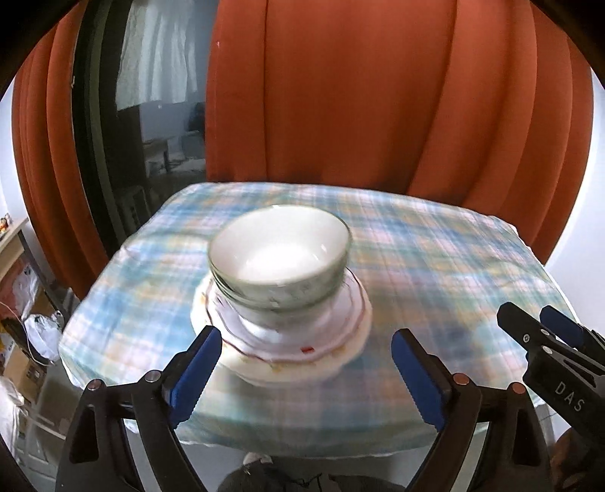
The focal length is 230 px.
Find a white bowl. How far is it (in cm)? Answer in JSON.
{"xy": [278, 257], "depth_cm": 23.1}
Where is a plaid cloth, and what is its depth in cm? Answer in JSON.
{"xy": [438, 268], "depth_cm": 40.0}
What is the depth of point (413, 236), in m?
0.476
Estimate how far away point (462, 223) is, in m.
0.579
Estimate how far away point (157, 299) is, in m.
0.279
